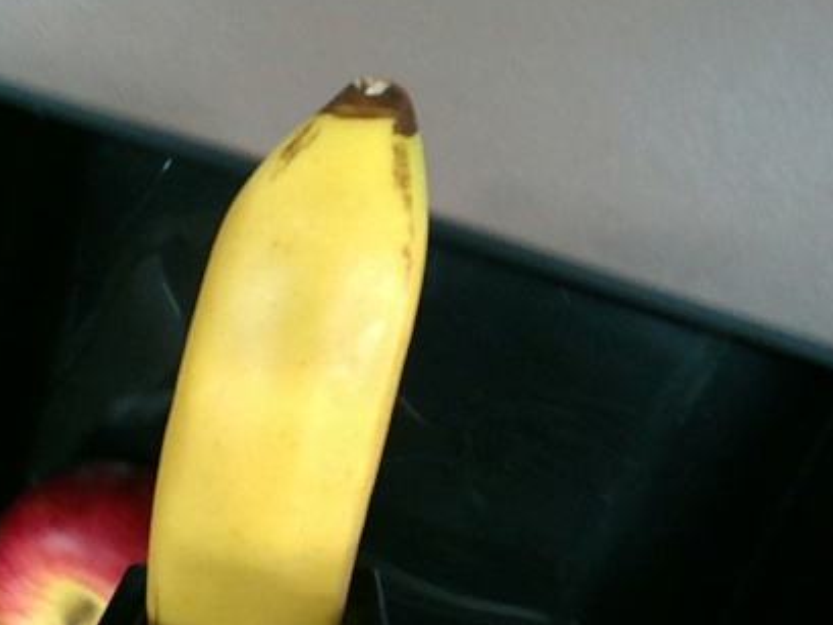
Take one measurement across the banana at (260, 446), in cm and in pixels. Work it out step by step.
True span ~ 3.6 cm
Endpoints: (167, 430), (378, 467)
Apparent span = sqrt((378 - 167)**2 + (467 - 430)**2) = 214 px
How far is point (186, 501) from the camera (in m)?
0.13
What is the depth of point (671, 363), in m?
0.28
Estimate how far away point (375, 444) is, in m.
0.13
